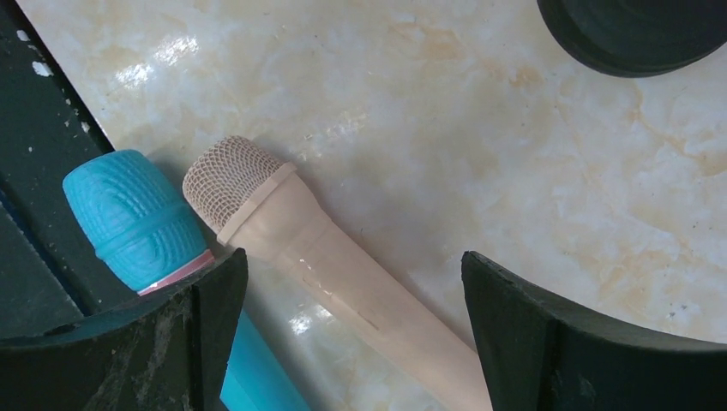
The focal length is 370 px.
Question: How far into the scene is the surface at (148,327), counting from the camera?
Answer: The surface at (148,327) sits about 7.9 centimeters away.

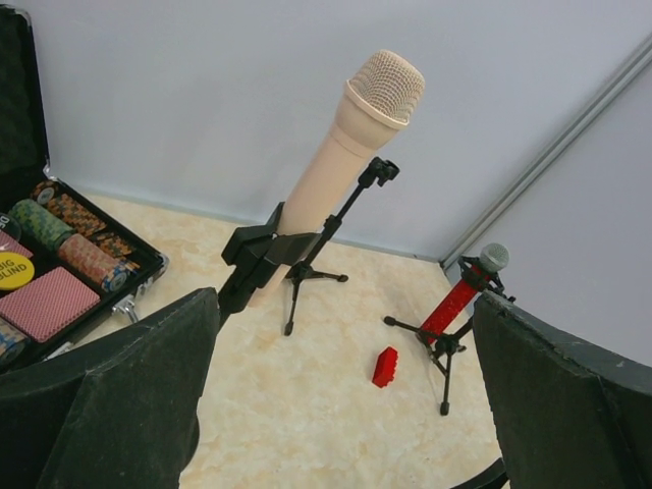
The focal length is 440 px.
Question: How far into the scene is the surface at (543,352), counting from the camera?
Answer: The surface at (543,352) sits about 9.4 centimeters away.

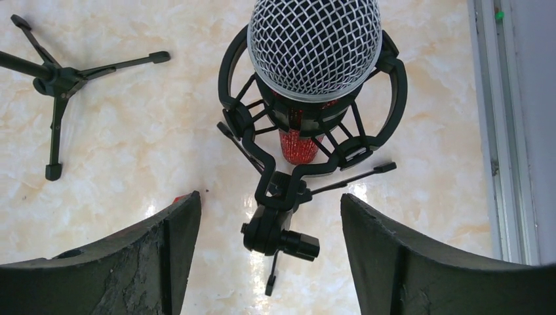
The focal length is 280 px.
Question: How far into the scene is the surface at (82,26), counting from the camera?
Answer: The surface at (82,26) sits about 35.8 centimeters away.

